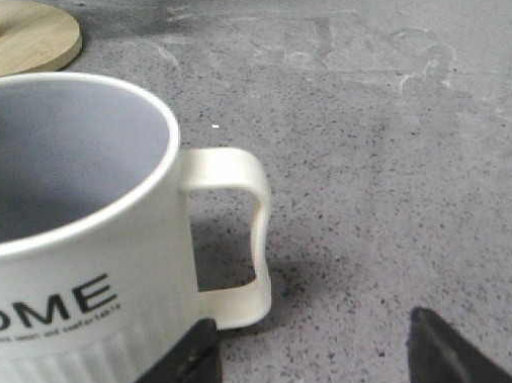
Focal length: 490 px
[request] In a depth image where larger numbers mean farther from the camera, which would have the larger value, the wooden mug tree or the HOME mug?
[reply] The wooden mug tree.
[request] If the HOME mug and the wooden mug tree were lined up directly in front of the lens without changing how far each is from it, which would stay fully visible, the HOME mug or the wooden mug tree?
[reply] The HOME mug.
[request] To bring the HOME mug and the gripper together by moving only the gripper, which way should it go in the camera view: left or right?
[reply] Left.
